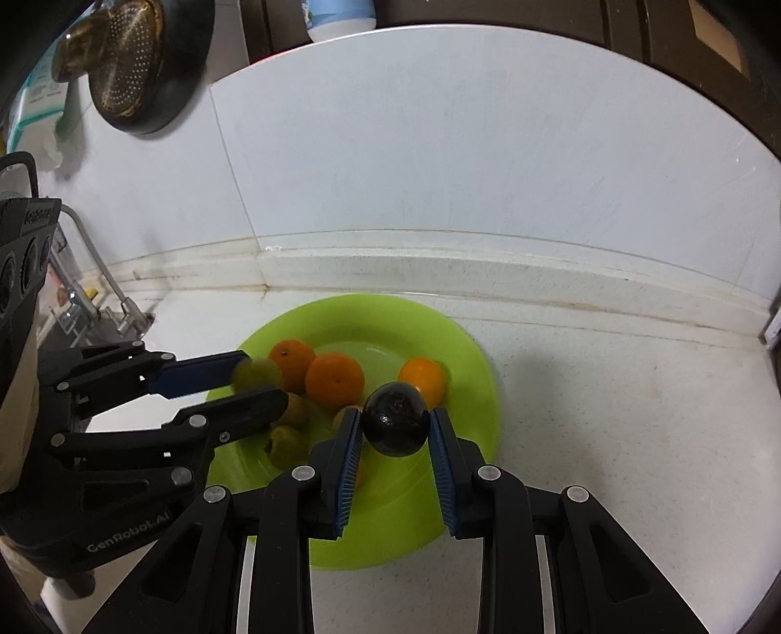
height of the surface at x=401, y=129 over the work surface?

Approximately 15.2 centimeters.

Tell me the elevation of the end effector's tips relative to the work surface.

Approximately 6.6 centimeters.

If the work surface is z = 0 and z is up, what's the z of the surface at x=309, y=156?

Approximately 13.7 centimeters.

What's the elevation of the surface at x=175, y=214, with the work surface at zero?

Approximately 11.0 centimeters.

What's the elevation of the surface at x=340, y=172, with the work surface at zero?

Approximately 11.9 centimeters.

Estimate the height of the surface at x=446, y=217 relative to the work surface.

Approximately 7.4 centimeters.

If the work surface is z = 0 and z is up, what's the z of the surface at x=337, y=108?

Approximately 17.6 centimeters.

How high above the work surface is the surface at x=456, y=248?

Approximately 4.6 centimeters.

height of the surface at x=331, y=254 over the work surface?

Approximately 4.2 centimeters.

